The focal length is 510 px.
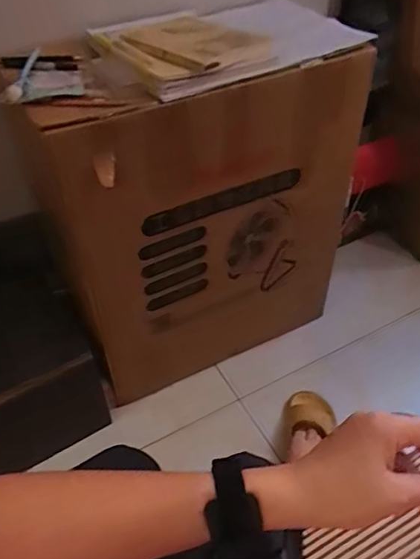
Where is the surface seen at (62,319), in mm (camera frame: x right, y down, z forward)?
(-391, 107, 1346)

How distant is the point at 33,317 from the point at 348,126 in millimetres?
892

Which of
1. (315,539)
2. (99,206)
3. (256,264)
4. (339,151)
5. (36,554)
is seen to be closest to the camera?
(36,554)

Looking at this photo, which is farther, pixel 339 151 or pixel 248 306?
pixel 248 306

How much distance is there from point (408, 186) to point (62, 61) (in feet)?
3.11

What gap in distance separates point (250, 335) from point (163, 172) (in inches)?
21.26

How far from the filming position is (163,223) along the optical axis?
2.943 feet

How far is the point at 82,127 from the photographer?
71.2 cm

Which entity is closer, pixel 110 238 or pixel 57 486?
pixel 57 486

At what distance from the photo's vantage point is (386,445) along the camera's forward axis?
345 millimetres

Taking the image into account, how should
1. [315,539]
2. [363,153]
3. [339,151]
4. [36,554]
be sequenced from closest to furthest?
[36,554] → [315,539] → [339,151] → [363,153]

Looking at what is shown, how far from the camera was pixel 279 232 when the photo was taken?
1059 mm

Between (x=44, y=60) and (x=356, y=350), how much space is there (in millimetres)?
935

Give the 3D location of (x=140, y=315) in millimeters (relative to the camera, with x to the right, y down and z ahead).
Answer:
(-139, 72, 1019)

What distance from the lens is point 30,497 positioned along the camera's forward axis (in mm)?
316

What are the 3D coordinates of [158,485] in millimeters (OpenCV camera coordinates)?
(-35, 140, 341)

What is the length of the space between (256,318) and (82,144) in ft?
2.05

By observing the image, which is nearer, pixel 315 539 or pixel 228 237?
pixel 315 539

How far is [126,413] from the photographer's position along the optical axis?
1.16 meters

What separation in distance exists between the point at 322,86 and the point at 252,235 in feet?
1.01

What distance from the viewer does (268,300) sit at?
117.9cm

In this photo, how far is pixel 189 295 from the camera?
3.461ft

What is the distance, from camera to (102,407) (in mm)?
1063
